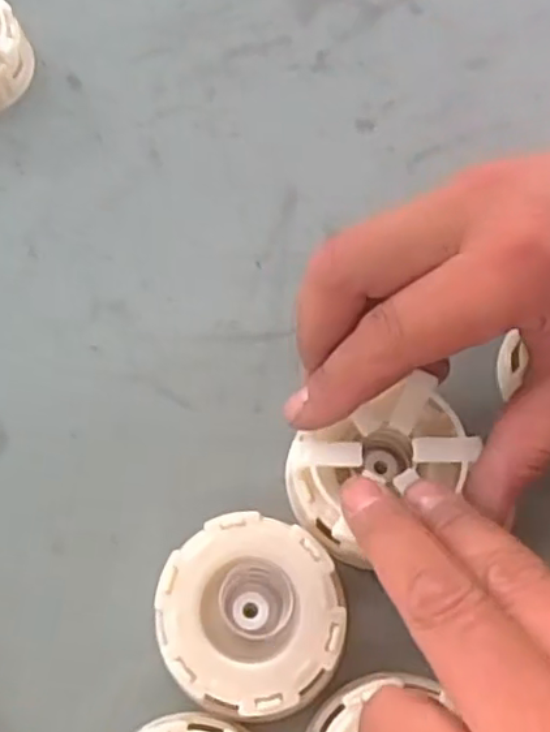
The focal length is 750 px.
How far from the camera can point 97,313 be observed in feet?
1.02

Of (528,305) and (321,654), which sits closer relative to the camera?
(528,305)

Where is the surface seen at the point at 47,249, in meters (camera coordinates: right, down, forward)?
(-0.099, -0.051, 0.321)

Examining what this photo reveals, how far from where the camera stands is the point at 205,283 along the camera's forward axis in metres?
0.32

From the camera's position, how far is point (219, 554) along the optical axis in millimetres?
253

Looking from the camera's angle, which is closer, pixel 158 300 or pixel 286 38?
pixel 158 300

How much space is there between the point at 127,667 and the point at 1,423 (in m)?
0.10

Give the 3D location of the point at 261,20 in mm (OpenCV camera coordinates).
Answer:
(-7, -176, 372)

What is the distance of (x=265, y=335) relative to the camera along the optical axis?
0.31 metres

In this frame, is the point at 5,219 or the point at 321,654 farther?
the point at 5,219

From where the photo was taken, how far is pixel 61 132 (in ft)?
1.13

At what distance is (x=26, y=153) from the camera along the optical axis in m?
0.34

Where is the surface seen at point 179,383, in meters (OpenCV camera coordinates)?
(-0.039, 0.007, 0.300)

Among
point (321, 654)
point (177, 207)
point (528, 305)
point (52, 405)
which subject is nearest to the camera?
point (528, 305)

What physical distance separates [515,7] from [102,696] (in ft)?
1.19

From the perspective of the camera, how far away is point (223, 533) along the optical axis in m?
0.26

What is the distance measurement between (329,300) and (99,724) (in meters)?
0.16

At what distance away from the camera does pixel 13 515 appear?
0.917ft

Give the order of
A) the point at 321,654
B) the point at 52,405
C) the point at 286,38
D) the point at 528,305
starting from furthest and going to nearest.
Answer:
1. the point at 286,38
2. the point at 52,405
3. the point at 321,654
4. the point at 528,305

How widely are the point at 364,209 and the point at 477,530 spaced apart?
16.3cm

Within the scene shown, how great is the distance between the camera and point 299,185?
1.106 feet

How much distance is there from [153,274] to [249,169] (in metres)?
0.07

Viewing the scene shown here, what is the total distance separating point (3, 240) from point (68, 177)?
4.3 cm
